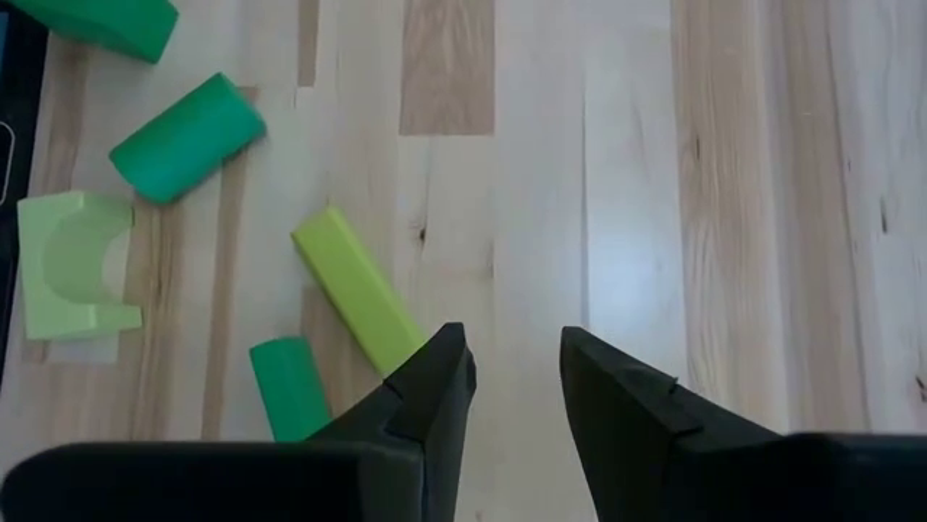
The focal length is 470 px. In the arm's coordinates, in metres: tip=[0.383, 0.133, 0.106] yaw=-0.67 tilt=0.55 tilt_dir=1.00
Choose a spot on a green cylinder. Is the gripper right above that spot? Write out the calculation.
Green cylinder: pixel (175, 151)
Going straight down, the gripper lands at: (508, 350)
Error right in the picture ~ -0.145 m
Error up in the picture ~ 0.085 m
Picture right, in the arm's axes = (cos(yaw), sin(yaw)) = (cos(-0.67), sin(-0.67)) = (0.784, -0.621)
Picture up, in the arm's axes = (-sin(yaw), cos(yaw)) = (0.621, 0.784)
Move = error right * picture right + error up * picture up = -0.145 * (0.784, -0.621) + 0.085 * (0.621, 0.784) = (-0.061, 0.157) m
New position = tip + move = (0.383, 0.133) + (-0.061, 0.157) = (0.322, 0.290) m
Distance to move = sqrt((-0.061)**2 + 0.157**2) = 0.168 m
Lined up (within 0.02 m)? 0.168 >= 0.02, so no
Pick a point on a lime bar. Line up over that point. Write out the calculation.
Lime bar: pixel (374, 313)
Going straight down, the gripper lands at: (508, 350)
Error right in the picture ~ -0.058 m
Error up in the picture ~ 0.015 m
Picture right, in the arm's axes = (cos(yaw), sin(yaw)) = (cos(-0.67), sin(-0.67)) = (0.784, -0.621)
Picture up, in the arm's axes = (-sin(yaw), cos(yaw)) = (0.621, 0.784)
Move = error right * picture right + error up * picture up = -0.058 * (0.784, -0.621) + 0.015 * (0.621, 0.784) = (-0.036, 0.048) m
New position = tip + move = (0.383, 0.133) + (-0.036, 0.048) = (0.347, 0.181) m
Distance to move = sqrt((-0.036)**2 + 0.048**2) = 0.060 m
Lined up before moving (within 0.02 m)? 0.060 >= 0.02, so no
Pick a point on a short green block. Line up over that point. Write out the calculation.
Short green block: pixel (73, 222)
Going straight down, the gripper lands at: (508, 350)
Error right in the picture ~ -0.187 m
Error up in the picture ~ 0.052 m
Picture right, in the arm's axes = (cos(yaw), sin(yaw)) = (cos(-0.67), sin(-0.67)) = (0.784, -0.621)
Picture up, in the arm's axes = (-sin(yaw), cos(yaw)) = (0.621, 0.784)
Move = error right * picture right + error up * picture up = -0.187 * (0.784, -0.621) + 0.052 * (0.621, 0.784) = (-0.114, 0.157) m
New position = tip + move = (0.383, 0.133) + (-0.114, 0.157) = (0.269, 0.290) m
Distance to move = sqrt((-0.114)**2 + 0.157**2) = 0.194 m
Lined up before moving (within 0.02 m)? 0.194 >= 0.02, so no
